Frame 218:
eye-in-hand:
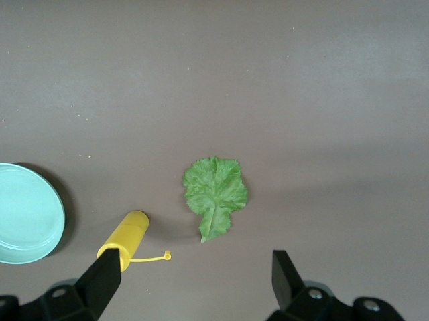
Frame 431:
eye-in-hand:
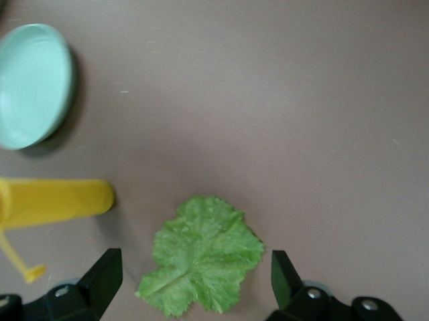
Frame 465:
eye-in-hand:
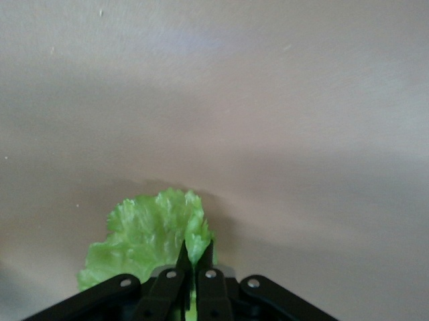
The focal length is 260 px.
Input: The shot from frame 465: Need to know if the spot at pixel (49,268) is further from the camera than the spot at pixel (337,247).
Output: Yes.
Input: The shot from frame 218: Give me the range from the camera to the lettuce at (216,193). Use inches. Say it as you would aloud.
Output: Nineteen inches.
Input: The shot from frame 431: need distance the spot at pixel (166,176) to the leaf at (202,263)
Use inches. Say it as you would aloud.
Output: Four inches.
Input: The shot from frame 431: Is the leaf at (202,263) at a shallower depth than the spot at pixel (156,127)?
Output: Yes.
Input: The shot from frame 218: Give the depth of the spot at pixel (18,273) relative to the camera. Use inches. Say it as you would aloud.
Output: Twenty-one inches.
